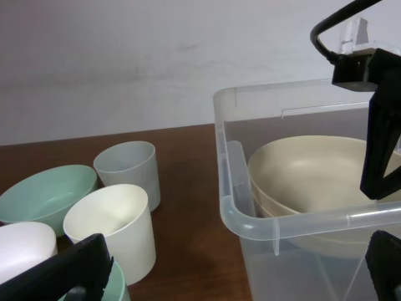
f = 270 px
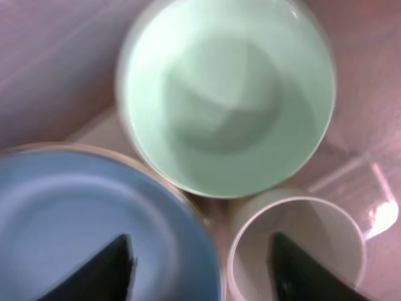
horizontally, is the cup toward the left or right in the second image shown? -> Right.
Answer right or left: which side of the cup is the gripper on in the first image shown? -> Right.
